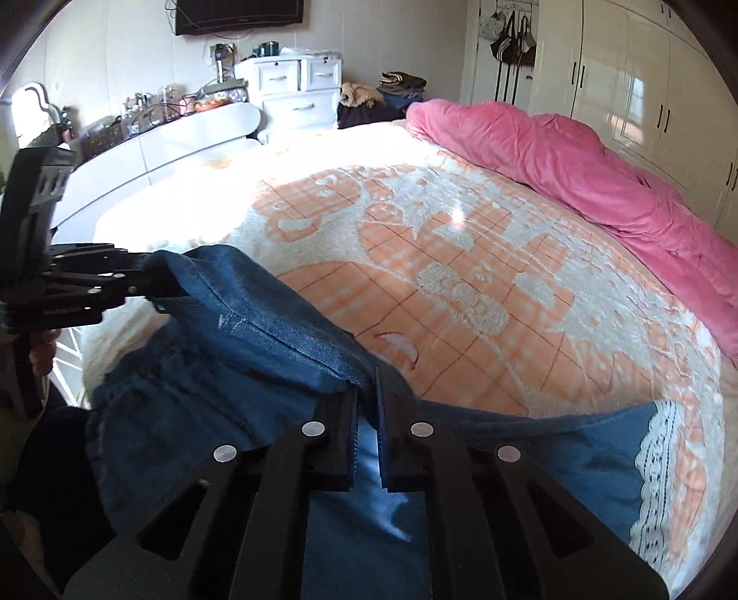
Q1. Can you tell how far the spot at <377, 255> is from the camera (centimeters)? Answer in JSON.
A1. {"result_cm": 31.1}

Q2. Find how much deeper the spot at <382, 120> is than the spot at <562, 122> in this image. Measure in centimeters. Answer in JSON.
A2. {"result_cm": 58.7}

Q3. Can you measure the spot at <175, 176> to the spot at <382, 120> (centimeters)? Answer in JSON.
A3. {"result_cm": 137.6}

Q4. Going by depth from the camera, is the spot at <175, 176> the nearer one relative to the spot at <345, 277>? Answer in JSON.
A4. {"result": false}

